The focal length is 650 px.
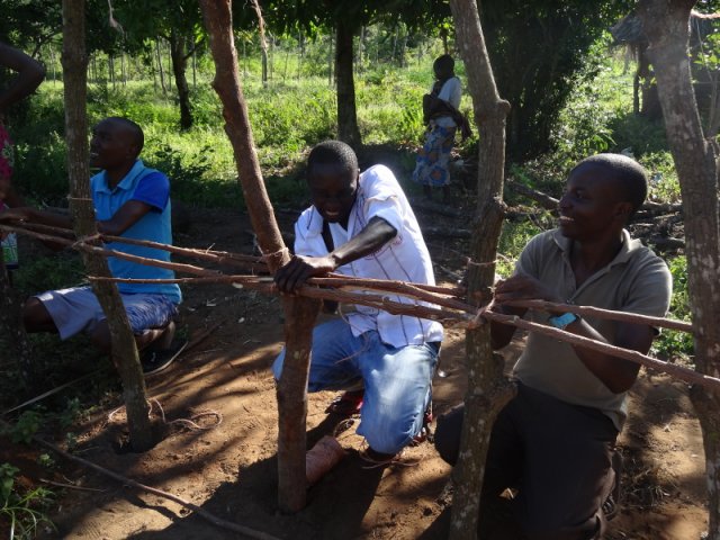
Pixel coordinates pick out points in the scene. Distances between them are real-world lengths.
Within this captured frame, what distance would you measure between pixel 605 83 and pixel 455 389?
33.9 ft

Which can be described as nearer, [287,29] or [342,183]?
[342,183]

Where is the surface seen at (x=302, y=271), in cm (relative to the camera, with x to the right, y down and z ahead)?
(-17, 1, 196)

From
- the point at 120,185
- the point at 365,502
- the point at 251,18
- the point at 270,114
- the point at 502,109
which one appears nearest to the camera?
the point at 502,109

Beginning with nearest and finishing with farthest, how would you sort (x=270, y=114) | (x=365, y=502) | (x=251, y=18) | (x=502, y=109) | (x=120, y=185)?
(x=502, y=109) < (x=365, y=502) < (x=120, y=185) < (x=251, y=18) < (x=270, y=114)

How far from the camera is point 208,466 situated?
9.01 ft

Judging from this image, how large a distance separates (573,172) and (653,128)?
32.7 ft

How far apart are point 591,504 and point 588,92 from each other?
338 inches

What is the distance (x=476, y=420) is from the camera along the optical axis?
1.86 meters

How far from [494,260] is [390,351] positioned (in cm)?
100

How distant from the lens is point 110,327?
2746 mm

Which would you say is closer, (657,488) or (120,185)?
(657,488)

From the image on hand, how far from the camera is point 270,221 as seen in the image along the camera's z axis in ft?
7.06

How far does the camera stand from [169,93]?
57.9 ft

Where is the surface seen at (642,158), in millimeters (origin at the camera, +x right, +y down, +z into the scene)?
(3767, -1490, 8680)

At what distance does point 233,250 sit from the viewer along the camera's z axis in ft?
19.0

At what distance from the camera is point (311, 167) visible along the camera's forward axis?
2561mm

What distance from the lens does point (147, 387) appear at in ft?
11.3

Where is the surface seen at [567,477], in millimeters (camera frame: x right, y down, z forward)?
(681, 681, 2141)

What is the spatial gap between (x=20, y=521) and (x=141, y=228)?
5.15 feet

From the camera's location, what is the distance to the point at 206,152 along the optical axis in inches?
395

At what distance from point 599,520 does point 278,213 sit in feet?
16.9

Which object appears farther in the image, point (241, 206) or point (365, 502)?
point (241, 206)
